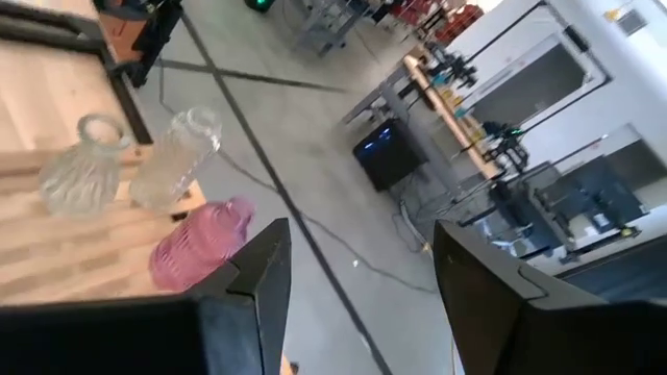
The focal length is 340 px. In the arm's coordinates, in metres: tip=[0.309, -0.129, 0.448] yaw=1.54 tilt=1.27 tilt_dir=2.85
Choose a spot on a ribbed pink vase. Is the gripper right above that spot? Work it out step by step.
Ribbed pink vase: pixel (210, 235)
Spot straight below the gripper: below the image
Error right in the image ≈ 0.006 m
Error up in the image ≈ 0.126 m
Image right, in the arm's axes = (cos(yaw), sin(yaw)) = (cos(1.54), sin(1.54)) = (0.031, 1.000)
Image up, in the arm's axes = (-sin(yaw), cos(yaw)) = (-1.000, 0.031)
Move = error right * image right + error up * image up = 0.006 * (0.031, 1.000) + 0.126 * (-1.000, 0.031) = (-0.126, 0.010) m
Goal = tip + move = (0.309, -0.129) + (-0.126, 0.010) = (0.183, -0.119) m
Distance to move = sqrt((-0.126)^2 + 0.010^2) = 0.126 m
Lined up (within 0.02 m)? 0.126 >= 0.02, so no
